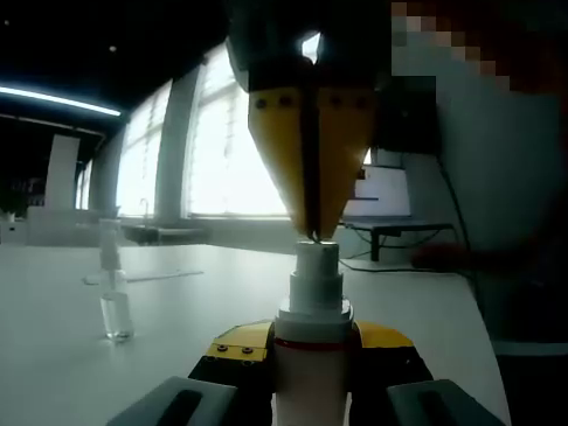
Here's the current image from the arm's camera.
Question: What's the distance from my viewpoint to the spot at pixel x=167, y=114 in inches?
Answer: 105.7 in

Question: What's the distance from my viewpoint to the spot at pixel x=410, y=89 in inches?
Answer: 36.6 in

Question: What's the distance from my viewpoint to the spot at pixel x=302, y=62 in inches?
Answer: 3.4 in

Question: What's the distance from my viewpoint to the spot at pixel x=234, y=27 in inches?
Answer: 3.3 in

